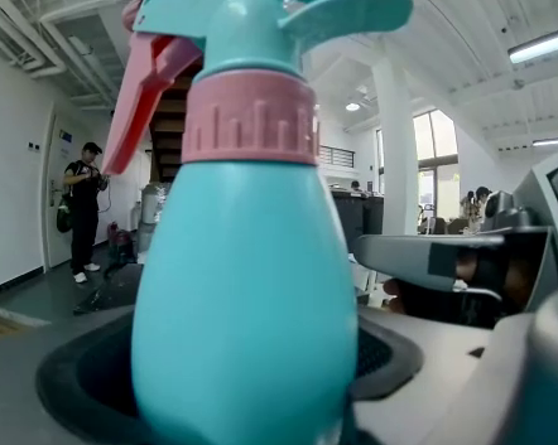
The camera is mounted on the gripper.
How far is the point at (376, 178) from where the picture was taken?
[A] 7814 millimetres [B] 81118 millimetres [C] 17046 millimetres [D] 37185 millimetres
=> A
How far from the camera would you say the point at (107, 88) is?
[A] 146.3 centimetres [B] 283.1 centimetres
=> A
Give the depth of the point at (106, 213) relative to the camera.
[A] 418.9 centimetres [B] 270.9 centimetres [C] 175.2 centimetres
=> B
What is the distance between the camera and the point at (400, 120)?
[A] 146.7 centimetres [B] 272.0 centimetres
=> A
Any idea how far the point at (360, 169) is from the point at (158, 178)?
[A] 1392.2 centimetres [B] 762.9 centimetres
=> B
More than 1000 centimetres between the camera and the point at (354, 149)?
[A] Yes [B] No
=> B
